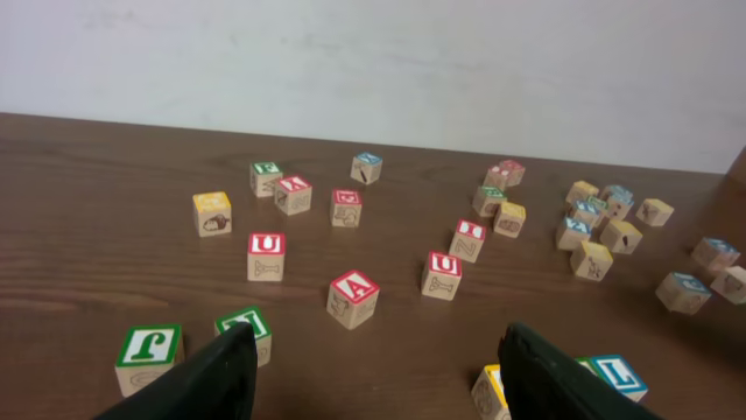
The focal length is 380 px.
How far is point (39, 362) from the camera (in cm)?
23.7
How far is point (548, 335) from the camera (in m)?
0.339
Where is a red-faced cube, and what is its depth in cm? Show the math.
Position in the image: (353, 291)
Edges: (332, 282), (370, 314)
Size in the image = √((370 − 332)² + (314 − 282)²) = 50 px
Actual size ≈ 4.2 cm
Depth = focal length × actual size / size in the image = 380 × 4.2 / 50 = 31.9 cm
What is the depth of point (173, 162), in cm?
47.3
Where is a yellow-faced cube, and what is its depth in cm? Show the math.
Position in the image: (213, 223)
Edges: (210, 192), (214, 234)
Size in the image = √((214 − 210)² + (234 − 192)²) = 42 px
Actual size ≈ 4.1 cm
Depth = focal length × actual size / size in the image = 380 × 4.1 / 42 = 37.1 cm
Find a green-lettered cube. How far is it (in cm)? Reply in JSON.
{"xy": [152, 354], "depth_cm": 22.4}
